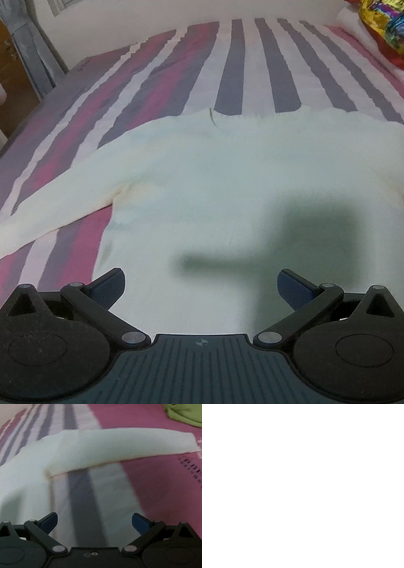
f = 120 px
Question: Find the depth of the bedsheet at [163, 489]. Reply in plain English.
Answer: The z-distance from the camera to the bedsheet at [163, 489] is 188 millimeters.

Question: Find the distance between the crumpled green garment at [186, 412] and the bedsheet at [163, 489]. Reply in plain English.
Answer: The crumpled green garment at [186, 412] and the bedsheet at [163, 489] are 291 millimeters apart.

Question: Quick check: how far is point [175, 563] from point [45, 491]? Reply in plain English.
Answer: Point [45, 491] lies at a distance from point [175, 563] of about 245 millimeters.

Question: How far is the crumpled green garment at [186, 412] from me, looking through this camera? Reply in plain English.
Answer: The range from the camera to the crumpled green garment at [186, 412] is 252 millimeters.

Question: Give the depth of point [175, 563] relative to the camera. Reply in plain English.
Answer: Along the camera's viewing axis, point [175, 563] is 40 millimeters out.

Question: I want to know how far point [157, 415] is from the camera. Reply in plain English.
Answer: From the lens, point [157, 415] is about 311 millimeters away.

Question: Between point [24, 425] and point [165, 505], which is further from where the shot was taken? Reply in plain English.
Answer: Out of point [165, 505] and point [24, 425], the one further from the camera is point [24, 425].

